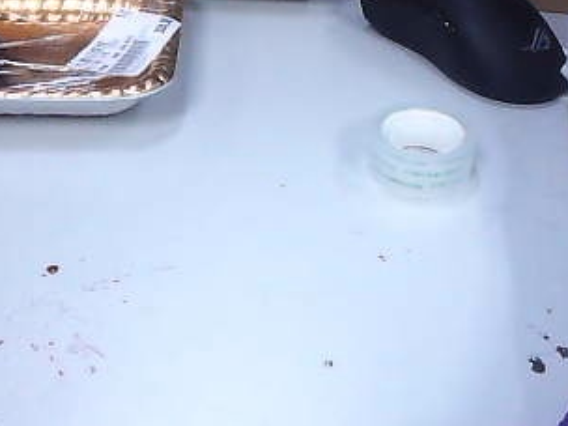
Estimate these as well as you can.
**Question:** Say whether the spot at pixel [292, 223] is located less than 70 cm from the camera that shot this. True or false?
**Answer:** True

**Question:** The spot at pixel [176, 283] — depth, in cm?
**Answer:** 31.2

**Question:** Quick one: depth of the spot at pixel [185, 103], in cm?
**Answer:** 40.9

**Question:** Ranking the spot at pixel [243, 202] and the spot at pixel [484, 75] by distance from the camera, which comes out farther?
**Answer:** spot at pixel [484, 75]

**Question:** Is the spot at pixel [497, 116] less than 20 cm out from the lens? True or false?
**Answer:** False

